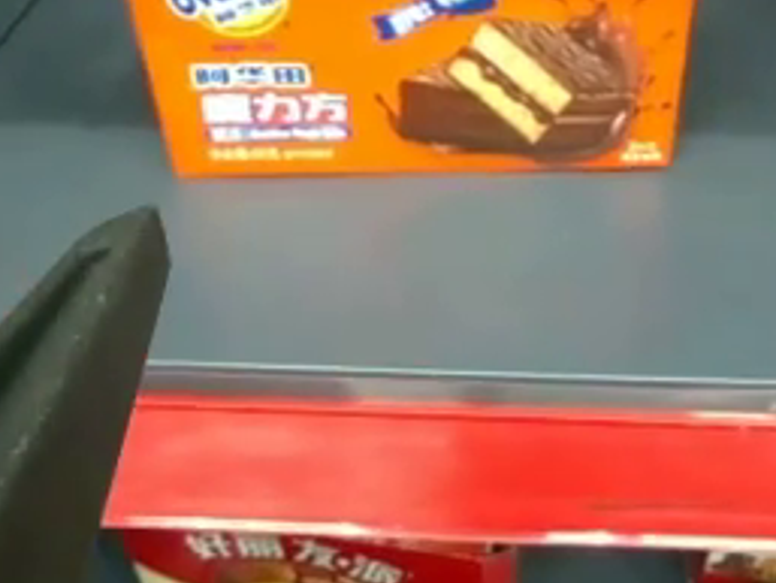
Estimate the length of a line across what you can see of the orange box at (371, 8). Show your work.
Physical span ~ 18.1 cm
Edge pixels: (133, 13), (691, 2)
Apparent span = sqrt((691 - 133)**2 + (13 - 2)**2) = 558 px
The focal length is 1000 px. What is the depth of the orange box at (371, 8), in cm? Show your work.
Depth = focal length * physical span / apparent span = 1000 * 18.1 / 558 = 32.4 cm
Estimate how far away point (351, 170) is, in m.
0.36
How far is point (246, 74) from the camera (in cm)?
33.5
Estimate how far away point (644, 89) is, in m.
0.34
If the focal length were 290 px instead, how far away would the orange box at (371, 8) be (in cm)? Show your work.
Depth = focal length * physical span / apparent span = 290 * 18.1 / 558 = 9.4 cm
